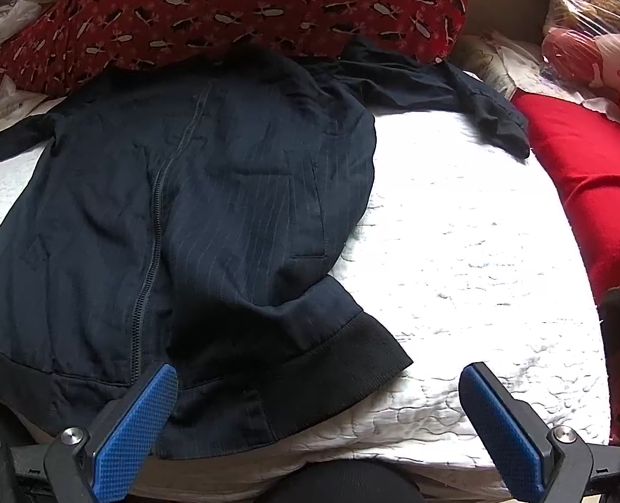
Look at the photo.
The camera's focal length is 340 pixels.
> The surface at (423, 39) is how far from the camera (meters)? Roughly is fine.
0.49 m
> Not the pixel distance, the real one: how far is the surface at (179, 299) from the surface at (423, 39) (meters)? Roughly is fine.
0.58 m
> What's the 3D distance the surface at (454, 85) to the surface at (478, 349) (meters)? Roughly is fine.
0.36 m
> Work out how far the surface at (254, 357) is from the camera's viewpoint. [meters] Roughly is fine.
0.20 m
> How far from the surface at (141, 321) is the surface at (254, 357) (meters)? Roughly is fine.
0.09 m
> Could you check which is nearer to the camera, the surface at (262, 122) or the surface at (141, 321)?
The surface at (141, 321)
